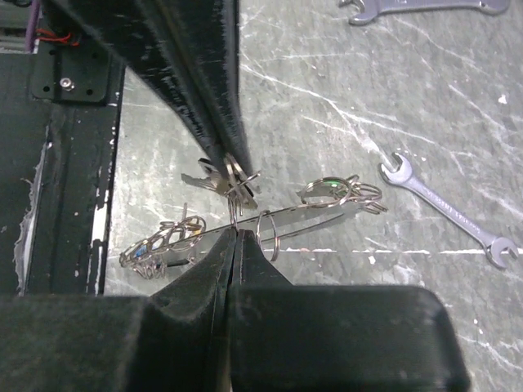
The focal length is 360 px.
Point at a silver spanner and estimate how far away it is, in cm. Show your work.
Pixel: (399, 177)
Edge pixels: (395, 169), (502, 253)
Span in the image = √((502 − 395)² + (253 − 169)²) = 136 px
Real span ≈ 14.2 cm
Distance from the camera = focal length × real span / span in the image = 360 × 14.2 / 136 = 37.6 cm
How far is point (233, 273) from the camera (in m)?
0.097
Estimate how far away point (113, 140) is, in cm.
34.6
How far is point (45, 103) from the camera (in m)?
0.342
